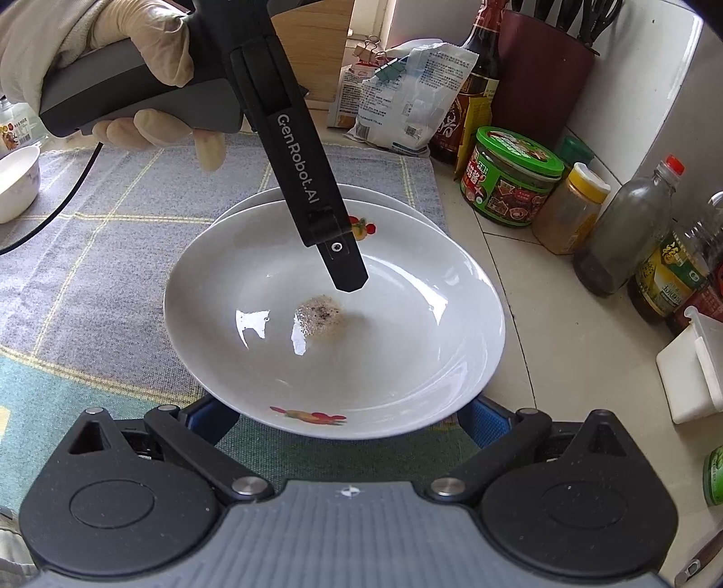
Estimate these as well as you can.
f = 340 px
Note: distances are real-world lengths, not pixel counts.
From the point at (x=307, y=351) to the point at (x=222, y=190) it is 21 cm.
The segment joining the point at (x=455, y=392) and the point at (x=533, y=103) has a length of 39 cm.
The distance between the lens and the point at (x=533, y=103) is 31 cm.
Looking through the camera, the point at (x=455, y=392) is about 12 cm away.
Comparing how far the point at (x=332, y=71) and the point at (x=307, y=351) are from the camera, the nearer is the point at (x=307, y=351).
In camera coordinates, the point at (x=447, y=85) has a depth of 30 cm.
